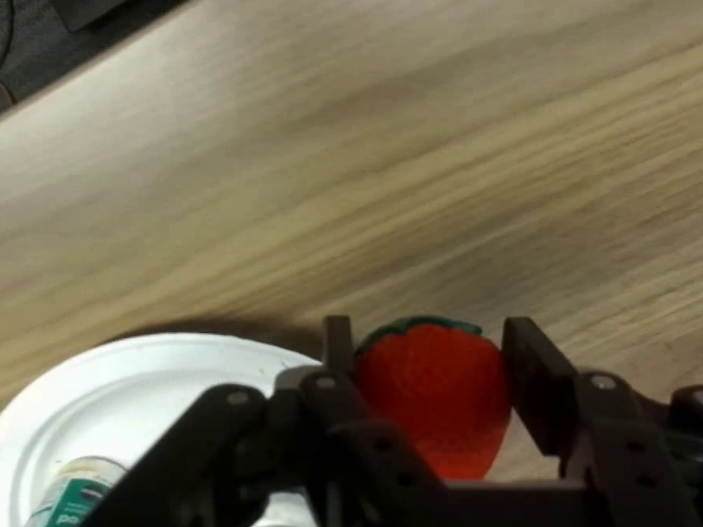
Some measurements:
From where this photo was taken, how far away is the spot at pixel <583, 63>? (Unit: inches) I'd estimate 8.5 in.
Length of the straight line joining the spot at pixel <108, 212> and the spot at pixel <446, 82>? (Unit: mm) roughly 141 mm
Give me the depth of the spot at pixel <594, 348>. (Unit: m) Around 0.256 m.
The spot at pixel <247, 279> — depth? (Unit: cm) Its depth is about 24.1 cm.
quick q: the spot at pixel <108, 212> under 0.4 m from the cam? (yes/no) yes
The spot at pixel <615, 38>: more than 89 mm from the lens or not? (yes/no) yes
